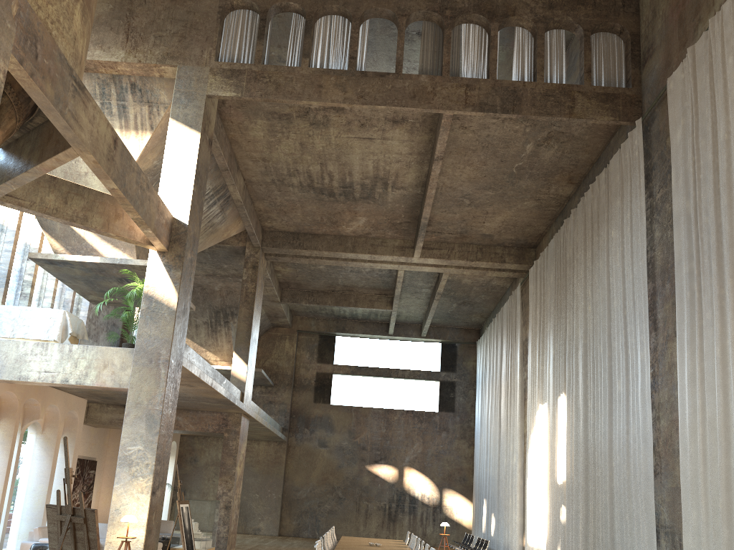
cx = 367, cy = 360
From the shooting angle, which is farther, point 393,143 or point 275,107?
point 393,143

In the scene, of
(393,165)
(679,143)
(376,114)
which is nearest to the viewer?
(679,143)

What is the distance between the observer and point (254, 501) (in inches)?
1025

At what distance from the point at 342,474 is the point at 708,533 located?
1952cm

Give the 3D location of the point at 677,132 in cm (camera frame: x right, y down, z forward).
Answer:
(478, -350, 969)

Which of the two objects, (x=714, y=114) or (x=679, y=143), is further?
(x=679, y=143)

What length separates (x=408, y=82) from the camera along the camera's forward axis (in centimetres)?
1162

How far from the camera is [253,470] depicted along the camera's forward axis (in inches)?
1036

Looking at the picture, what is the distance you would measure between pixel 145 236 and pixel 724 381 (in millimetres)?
8966

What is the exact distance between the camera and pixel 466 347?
91.2 ft

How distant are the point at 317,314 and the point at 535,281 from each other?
1164cm

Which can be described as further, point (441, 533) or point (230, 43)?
point (441, 533)

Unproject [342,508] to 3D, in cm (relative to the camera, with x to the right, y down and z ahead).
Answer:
(-103, 622, 2630)

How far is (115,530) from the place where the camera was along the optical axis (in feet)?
32.4

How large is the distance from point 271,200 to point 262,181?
1.01m

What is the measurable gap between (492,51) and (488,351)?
45.7 feet

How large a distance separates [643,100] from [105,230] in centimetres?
974

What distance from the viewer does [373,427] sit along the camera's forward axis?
27030 millimetres

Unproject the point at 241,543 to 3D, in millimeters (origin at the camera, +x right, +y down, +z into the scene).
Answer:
(-4177, 6144, 21039)

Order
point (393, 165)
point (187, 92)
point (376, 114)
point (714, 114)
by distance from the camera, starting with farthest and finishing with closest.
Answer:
1. point (393, 165)
2. point (376, 114)
3. point (187, 92)
4. point (714, 114)

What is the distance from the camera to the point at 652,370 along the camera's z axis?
34.0 ft

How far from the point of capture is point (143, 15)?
1190 cm

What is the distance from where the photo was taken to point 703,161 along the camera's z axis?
8.85 m
